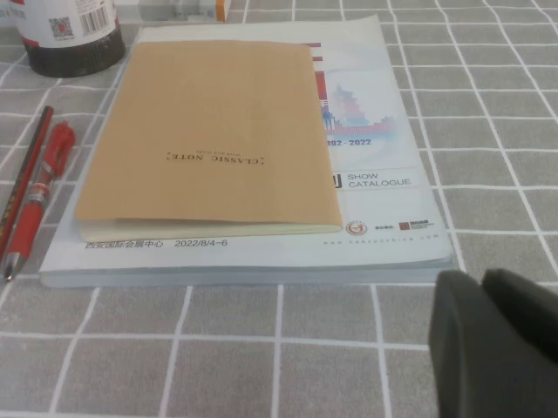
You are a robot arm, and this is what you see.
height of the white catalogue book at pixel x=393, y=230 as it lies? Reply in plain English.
In this pose, the height of the white catalogue book at pixel x=393, y=230 is 1.9cm.
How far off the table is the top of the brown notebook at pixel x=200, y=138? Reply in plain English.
The top of the brown notebook at pixel x=200, y=138 is 3.0cm above the table.
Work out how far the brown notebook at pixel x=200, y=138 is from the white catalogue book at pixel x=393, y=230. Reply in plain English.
Between the brown notebook at pixel x=200, y=138 and the white catalogue book at pixel x=393, y=230, the distance is 13.0cm.
